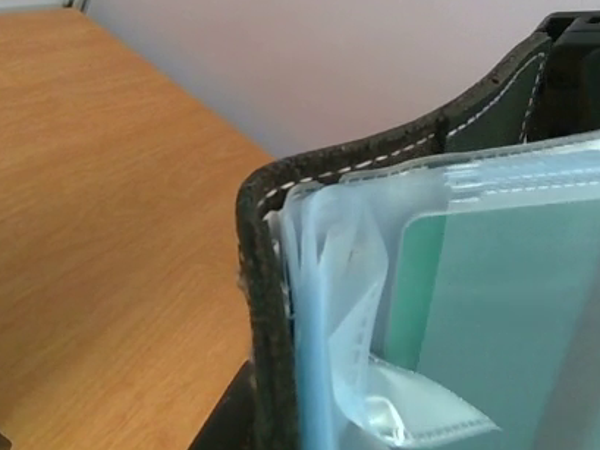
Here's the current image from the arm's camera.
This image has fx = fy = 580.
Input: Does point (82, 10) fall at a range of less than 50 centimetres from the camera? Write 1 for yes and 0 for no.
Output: 0
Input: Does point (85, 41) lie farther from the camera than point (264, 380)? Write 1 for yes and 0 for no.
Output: 1
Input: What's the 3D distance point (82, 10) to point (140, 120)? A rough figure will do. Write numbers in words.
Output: thirty-one centimetres
